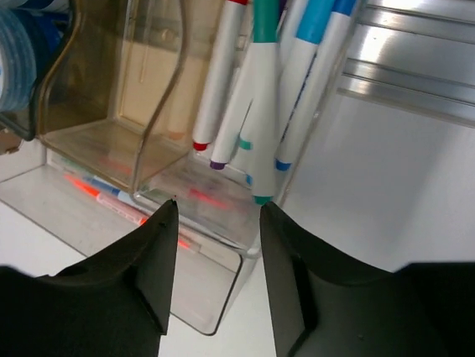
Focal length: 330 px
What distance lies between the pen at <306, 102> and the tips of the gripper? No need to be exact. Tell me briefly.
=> Around 3 inches, I'd say.
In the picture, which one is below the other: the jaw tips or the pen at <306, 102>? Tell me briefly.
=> The jaw tips appear below the pen at <306, 102> in the picture.
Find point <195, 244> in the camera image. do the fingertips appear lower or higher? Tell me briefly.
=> In the camera image, the fingertips appear higher than point <195, 244>.
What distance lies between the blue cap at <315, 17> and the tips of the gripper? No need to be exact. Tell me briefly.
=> Around 4 inches, I'd say.
